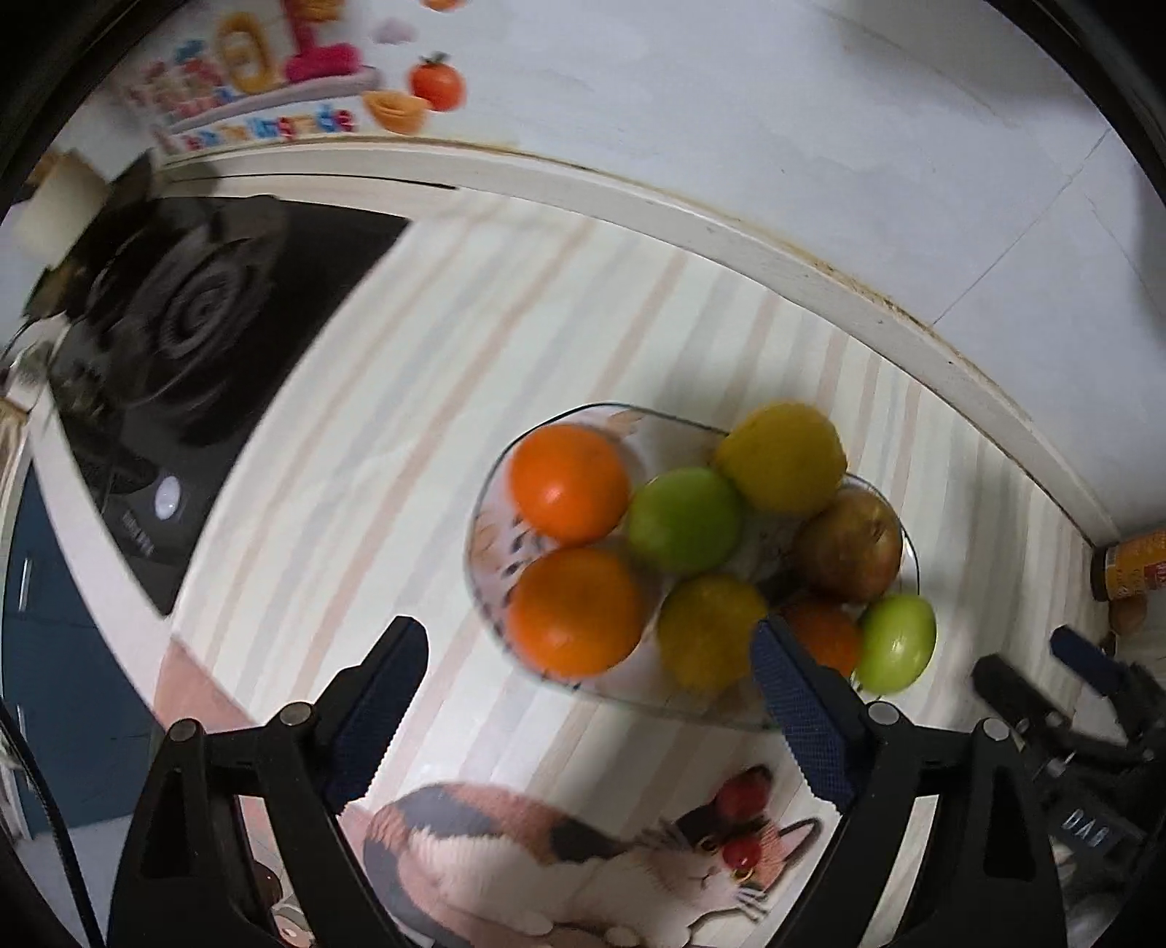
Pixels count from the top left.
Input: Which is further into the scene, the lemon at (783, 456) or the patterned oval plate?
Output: patterned oval plate
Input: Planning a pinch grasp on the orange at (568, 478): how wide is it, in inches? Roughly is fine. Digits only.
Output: 2
